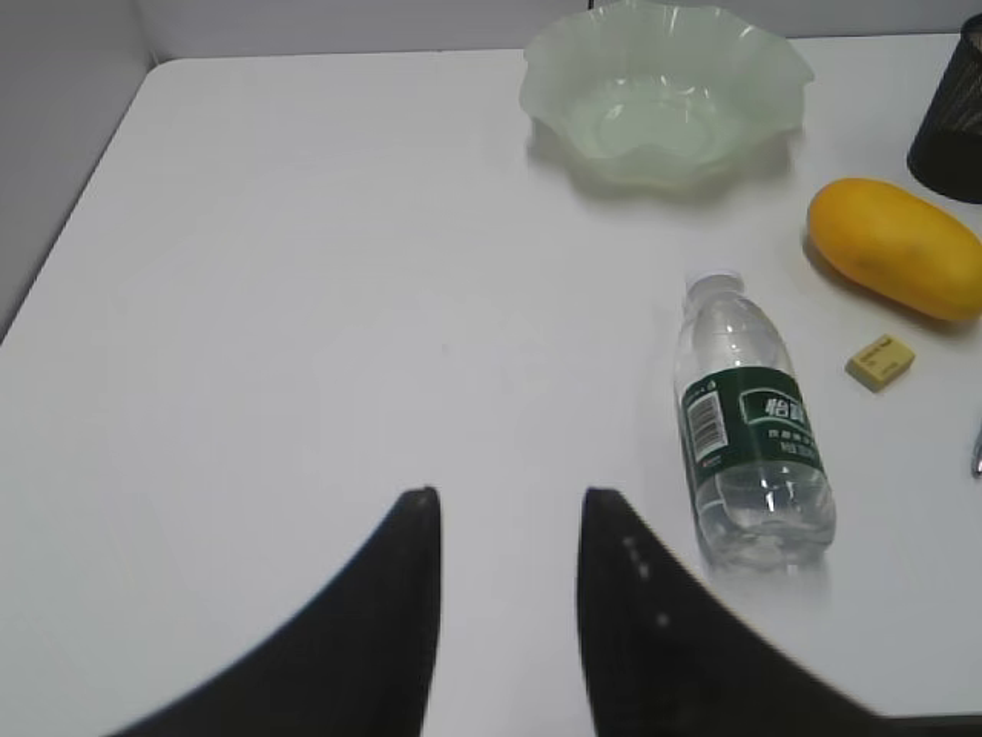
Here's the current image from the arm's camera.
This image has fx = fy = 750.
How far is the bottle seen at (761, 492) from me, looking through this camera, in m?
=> Approximately 0.338 m.
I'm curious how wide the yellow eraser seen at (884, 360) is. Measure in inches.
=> Approximately 0.9 in.
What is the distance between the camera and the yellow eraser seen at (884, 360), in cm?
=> Approximately 43.2 cm.
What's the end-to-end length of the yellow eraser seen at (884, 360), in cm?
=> Approximately 3.5 cm.
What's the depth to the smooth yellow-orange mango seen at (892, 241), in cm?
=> Approximately 44.9 cm.
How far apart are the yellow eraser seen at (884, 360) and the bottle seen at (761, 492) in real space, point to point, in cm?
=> Approximately 15.0 cm.
